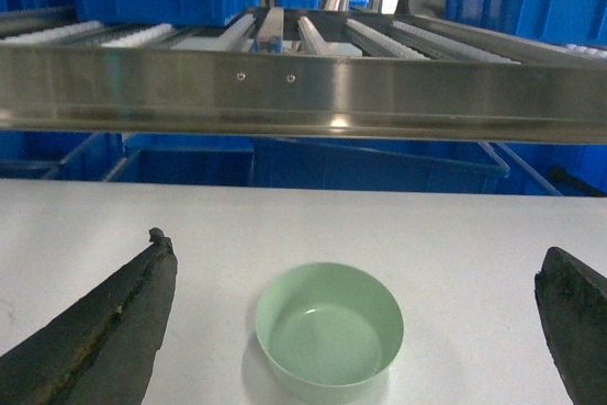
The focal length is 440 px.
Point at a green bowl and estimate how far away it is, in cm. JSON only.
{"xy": [329, 330], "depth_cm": 39.6}
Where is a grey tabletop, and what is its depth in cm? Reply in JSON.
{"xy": [68, 224], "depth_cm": 50.0}
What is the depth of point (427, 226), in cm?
54.1
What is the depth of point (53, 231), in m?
0.488
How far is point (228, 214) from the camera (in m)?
0.532
